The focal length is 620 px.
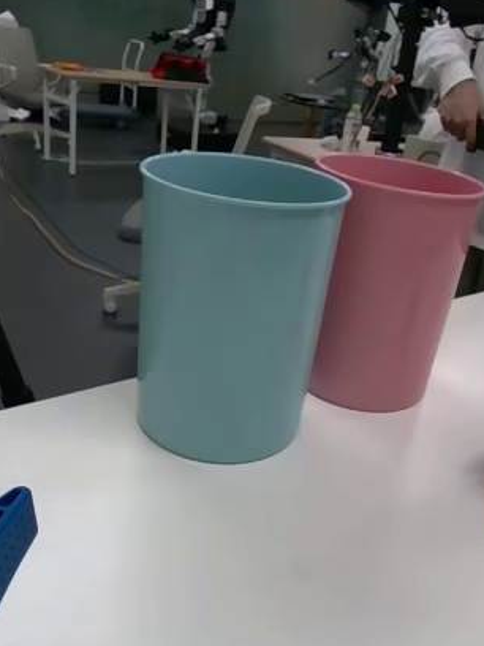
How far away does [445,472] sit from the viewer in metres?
0.489

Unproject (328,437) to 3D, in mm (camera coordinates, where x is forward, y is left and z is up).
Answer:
(510, -71, -95)

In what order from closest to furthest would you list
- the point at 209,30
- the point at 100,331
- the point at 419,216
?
the point at 419,216 → the point at 100,331 → the point at 209,30

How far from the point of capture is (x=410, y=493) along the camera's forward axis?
1.514ft

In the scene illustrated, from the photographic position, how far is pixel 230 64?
529.8 cm

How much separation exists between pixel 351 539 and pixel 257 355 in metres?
0.138

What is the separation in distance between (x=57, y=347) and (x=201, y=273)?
1873 millimetres

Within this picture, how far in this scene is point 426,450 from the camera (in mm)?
512

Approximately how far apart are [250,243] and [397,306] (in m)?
0.183

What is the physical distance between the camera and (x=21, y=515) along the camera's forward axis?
13.9cm

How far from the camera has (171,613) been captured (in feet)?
1.126

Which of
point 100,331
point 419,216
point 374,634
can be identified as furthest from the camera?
point 100,331

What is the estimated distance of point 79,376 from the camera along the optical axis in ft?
6.617

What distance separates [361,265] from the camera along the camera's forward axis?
0.495m

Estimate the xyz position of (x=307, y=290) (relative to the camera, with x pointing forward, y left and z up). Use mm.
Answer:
(415, -44, 22)

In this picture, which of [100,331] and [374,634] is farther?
[100,331]

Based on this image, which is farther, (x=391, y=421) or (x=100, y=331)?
(x=100, y=331)

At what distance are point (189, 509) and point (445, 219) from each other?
0.929 ft

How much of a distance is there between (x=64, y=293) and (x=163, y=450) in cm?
220.3

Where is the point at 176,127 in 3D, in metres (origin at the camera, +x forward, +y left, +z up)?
(4.734, 0.495, 1.480)

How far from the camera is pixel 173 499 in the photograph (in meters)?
0.420

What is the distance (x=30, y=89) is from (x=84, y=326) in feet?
8.569

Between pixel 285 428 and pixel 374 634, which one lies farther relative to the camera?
pixel 285 428
